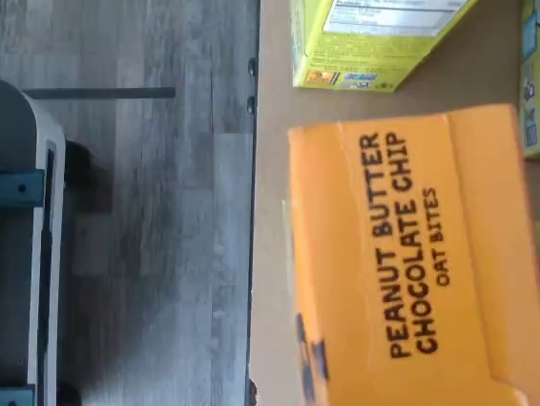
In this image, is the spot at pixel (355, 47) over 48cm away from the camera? No
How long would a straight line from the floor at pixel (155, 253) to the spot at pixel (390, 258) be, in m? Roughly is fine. 0.90m
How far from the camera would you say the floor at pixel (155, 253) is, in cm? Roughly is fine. 99cm
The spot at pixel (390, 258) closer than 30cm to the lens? Yes
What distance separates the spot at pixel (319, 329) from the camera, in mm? 120mm
